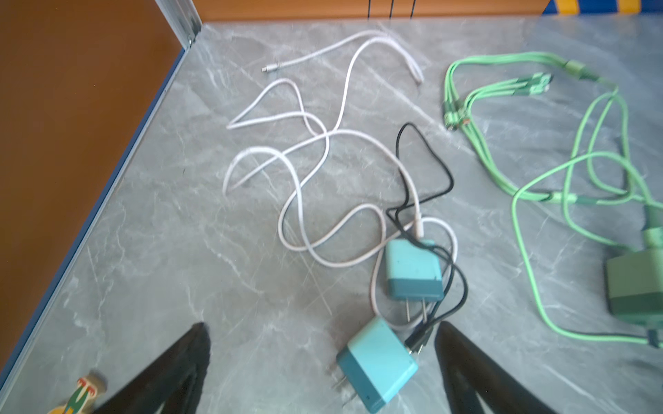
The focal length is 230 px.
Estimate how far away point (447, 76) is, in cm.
29.8
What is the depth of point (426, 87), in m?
0.304
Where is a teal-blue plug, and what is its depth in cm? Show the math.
Location: (376, 363)
Endpoints: (351, 384), (402, 343)
Span in the image = sqrt((402 - 351)**2 + (384 - 343)**2) = 65 px
True span ~ 4.4 cm
Distance from the camera = focal length * true span / span in the image = 230 * 4.4 / 65 = 15.6 cm
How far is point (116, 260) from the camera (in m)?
0.242
